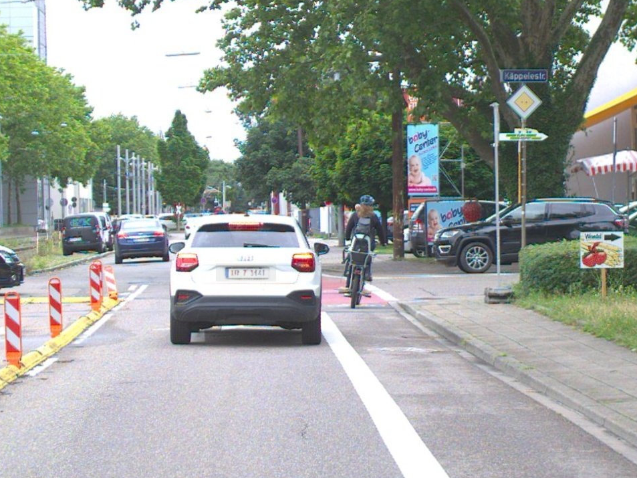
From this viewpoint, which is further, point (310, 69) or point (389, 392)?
point (310, 69)

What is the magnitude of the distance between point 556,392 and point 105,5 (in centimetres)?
3766

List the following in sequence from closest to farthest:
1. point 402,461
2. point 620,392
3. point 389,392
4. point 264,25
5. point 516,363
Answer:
point 402,461 → point 620,392 → point 389,392 → point 516,363 → point 264,25

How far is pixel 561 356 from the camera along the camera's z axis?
2317 cm

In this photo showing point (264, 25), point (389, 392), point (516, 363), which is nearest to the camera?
point (389, 392)

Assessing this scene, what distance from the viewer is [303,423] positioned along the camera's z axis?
16520 millimetres

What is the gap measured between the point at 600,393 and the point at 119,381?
483 cm

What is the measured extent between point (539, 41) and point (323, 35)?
20.0 feet

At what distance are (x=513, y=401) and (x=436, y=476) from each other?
553 cm

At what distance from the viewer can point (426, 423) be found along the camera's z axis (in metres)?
16.5

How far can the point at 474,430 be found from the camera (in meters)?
16.0

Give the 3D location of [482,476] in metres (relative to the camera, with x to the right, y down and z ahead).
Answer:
(0.95, 1.36, 13.27)

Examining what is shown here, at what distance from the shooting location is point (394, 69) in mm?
56153

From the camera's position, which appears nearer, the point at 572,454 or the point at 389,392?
the point at 572,454

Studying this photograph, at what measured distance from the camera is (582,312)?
29439 millimetres

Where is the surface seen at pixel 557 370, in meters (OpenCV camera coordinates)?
(2.22, 1.21, 21.31)

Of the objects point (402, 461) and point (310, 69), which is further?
point (310, 69)

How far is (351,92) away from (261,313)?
3392cm

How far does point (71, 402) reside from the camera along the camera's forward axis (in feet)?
60.5

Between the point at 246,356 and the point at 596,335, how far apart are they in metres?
4.21

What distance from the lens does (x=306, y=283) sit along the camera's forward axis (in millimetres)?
25966

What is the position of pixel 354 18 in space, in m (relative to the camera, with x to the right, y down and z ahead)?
(0.94, -5.77, 60.26)

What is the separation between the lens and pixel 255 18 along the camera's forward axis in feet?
211
